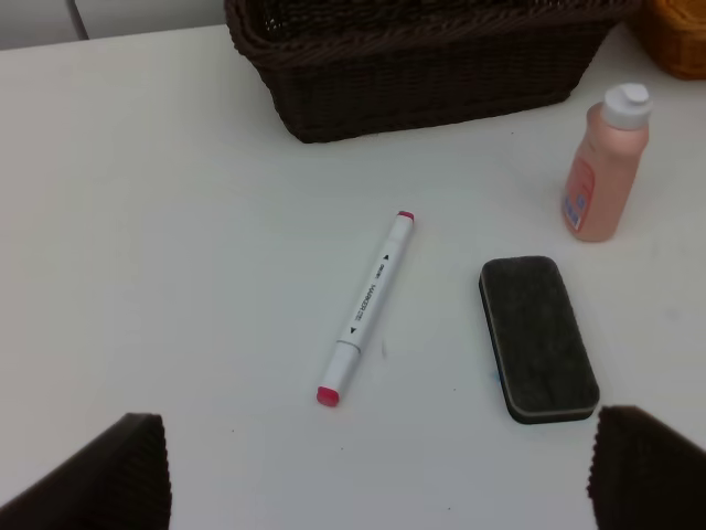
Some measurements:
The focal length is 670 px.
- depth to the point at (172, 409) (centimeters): 42
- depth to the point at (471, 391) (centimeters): 42
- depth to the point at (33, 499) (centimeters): 9
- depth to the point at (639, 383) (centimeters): 42
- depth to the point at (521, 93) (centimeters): 55
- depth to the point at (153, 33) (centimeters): 65
